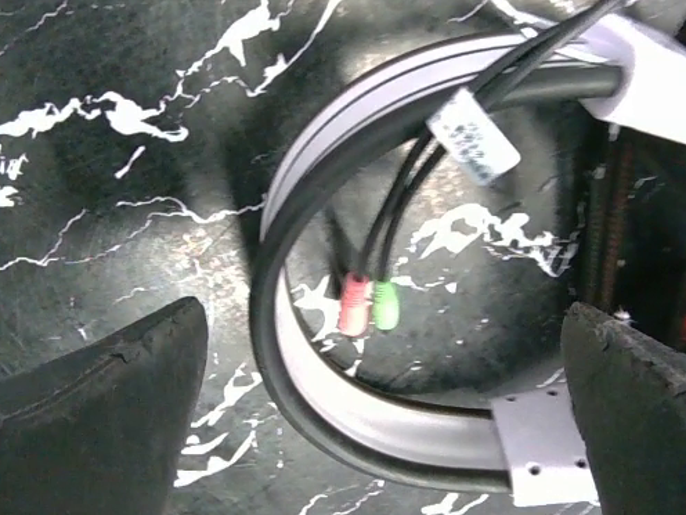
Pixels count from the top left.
Operator: Will the fingertips stop short of the green plug if the gripper is pushed forward 2 cm? Format: JSON
Robot: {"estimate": true}
Operator: From the gripper's point of view, is the green plug more than 1 cm off center from its aim line? Format: JSON
Robot: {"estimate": true}
